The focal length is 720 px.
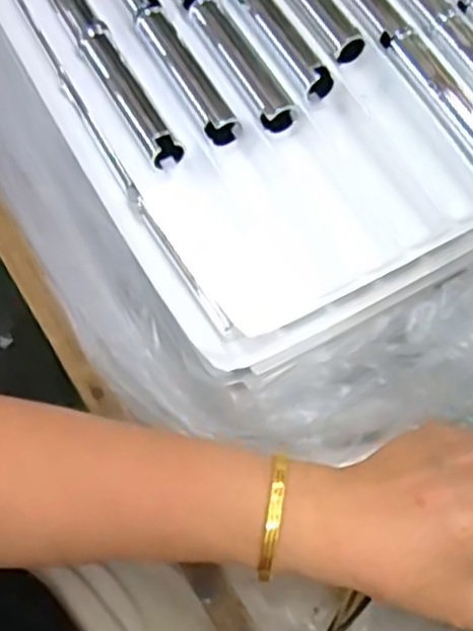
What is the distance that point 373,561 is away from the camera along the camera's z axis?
0.974ft

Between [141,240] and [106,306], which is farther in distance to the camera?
[106,306]

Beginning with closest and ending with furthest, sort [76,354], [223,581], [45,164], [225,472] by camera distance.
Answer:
1. [225,472]
2. [223,581]
3. [76,354]
4. [45,164]

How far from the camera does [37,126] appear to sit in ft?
1.626

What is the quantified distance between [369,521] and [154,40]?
29.2cm

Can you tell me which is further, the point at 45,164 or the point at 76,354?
the point at 45,164

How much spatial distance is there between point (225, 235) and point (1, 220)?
6.11 inches

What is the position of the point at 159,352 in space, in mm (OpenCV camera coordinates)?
(-42, 21, 412)

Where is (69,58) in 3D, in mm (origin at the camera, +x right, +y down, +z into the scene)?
(-94, -147, 420)

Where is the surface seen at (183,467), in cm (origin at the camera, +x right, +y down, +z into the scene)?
(-2.3, 6.7, 32.2)

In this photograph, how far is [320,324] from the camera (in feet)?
1.176

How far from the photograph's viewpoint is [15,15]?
45.4cm

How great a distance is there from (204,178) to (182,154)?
0.061 ft

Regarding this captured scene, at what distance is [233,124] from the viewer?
1.279 ft

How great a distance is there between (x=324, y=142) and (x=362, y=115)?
28 mm

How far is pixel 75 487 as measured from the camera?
1.039 feet

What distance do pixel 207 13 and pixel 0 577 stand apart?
351 millimetres

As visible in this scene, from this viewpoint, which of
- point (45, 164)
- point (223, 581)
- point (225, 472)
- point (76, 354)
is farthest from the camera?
point (45, 164)

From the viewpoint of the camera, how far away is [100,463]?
0.324 metres

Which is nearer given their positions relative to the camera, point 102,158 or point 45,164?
point 102,158

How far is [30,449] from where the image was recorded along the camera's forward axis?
0.324 meters

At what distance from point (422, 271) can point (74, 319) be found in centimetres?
20.5

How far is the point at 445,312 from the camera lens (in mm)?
371
